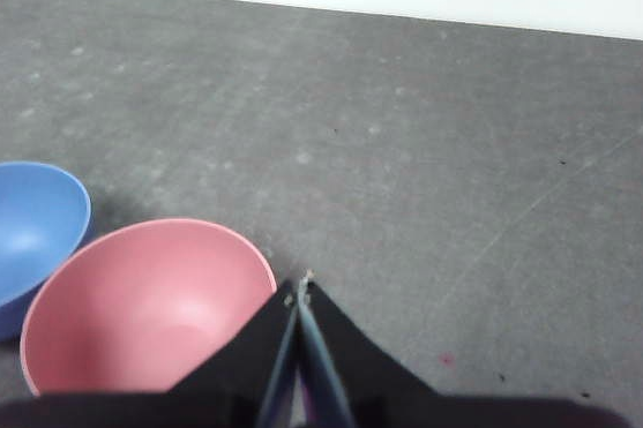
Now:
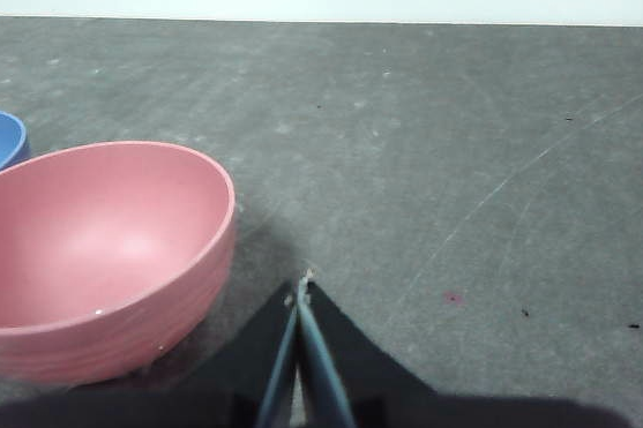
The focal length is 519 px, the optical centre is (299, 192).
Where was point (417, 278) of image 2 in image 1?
[418, 338]
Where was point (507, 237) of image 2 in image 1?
[495, 298]
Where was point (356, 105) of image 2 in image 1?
[370, 131]
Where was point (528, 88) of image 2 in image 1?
[530, 119]
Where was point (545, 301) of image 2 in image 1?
[519, 367]
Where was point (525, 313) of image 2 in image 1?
[502, 378]
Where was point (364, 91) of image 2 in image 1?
[378, 113]
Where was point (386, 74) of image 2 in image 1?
[399, 90]
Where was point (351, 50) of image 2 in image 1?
[366, 54]
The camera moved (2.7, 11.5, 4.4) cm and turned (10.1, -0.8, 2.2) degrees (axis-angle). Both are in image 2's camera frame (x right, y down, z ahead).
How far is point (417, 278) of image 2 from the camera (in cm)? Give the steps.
In image 1: (418, 338)
Lens distortion: small
Without the rotation = (418, 338) rotated by (-10.1, 0.8, -2.2) degrees = (442, 438)
Shift in y = 438 - 278 = 160 px
Pixels from centre = 438 - 192 = 246 px
Depth = (focal length · move down - pixels from centre · move ahead) / shift = (519 · 11.5 - 246 · 4.4) / 160 = (5968.5 - 1082.4) / 160 = 4886.1 / 160 = 30.5 cm
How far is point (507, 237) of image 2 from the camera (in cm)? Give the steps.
In image 1: (495, 298)
Lens distortion: small
Without the rotation = (495, 298) rotated by (-10.1, 0.8, -2.2) degrees = (520, 390)
Shift in y = 390 - 237 = 153 px
Pixels from centre = 390 - 192 = 198 px
Depth = (focal length · move down - pixels from centre · move ahead) / shift = (519 · 11.5 - 198 · 4.4) / 153 = (5968.5 - 871.2) / 153 = 5097.3 / 153 = 33.3 cm
